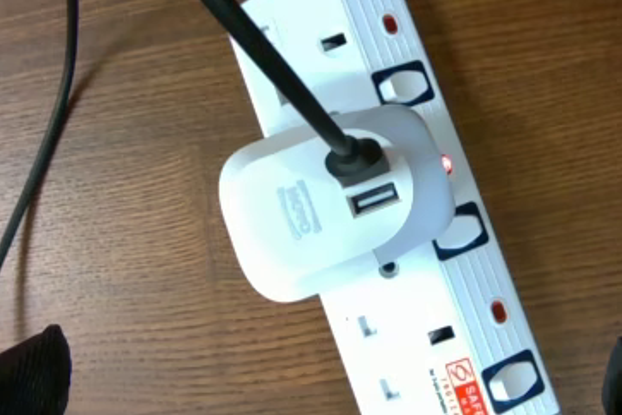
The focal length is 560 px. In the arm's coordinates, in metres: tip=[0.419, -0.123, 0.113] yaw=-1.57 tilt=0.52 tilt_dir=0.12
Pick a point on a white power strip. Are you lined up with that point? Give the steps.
White power strip: at (451, 384)
Where the gripper would land: (356, 285)
Offset right in the picture ≈ 0.032 m
Offset up in the picture ≈ -0.032 m
Picture right, in the arm's axes = (cos(yaw), sin(yaw)) = (cos(-1.57), sin(-1.57)) = (0.001, -1.000)
Picture up, in the arm's axes = (-sin(yaw), cos(yaw)) = (1.000, 0.001)
Move = offset right × picture right + offset up × picture up = 0.032 × (0.001, -1.000) + (-0.032) × (1.000, 0.001) = (-0.032, -0.032) m
New position = tip + move = (0.419, -0.123) + (-0.032, -0.032) = (0.387, -0.155) m
Distance to move = √((-0.032)² + (-0.032)²) = 0.045 m
Lined up (within 0.02 m)? 0.045 ≥ 0.02, so no
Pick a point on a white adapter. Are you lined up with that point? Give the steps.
White adapter: at (317, 230)
Where the gripper would land: (356, 285)
Offset right in the picture ≈ -0.010 m
Offset up in the picture ≈ 0.020 m
Picture right, in the arm's axes = (cos(yaw), sin(yaw)) = (cos(-1.57), sin(-1.57)) = (0.001, -1.000)
Picture up, in the arm's axes = (-sin(yaw), cos(yaw)) = (1.000, 0.001)
Move = offset right × picture right + offset up × picture up = -0.010 × (0.001, -1.000) + 0.020 × (1.000, 0.001) = (0.020, 0.010) m
New position = tip + move = (0.419, -0.123) + (0.020, 0.010) = (0.439, -0.113) m
Distance to move = √(0.020² + 0.010²) = 0.022 m
Lined up (within 0.02 m)? 0.022 ≥ 0.02, so no
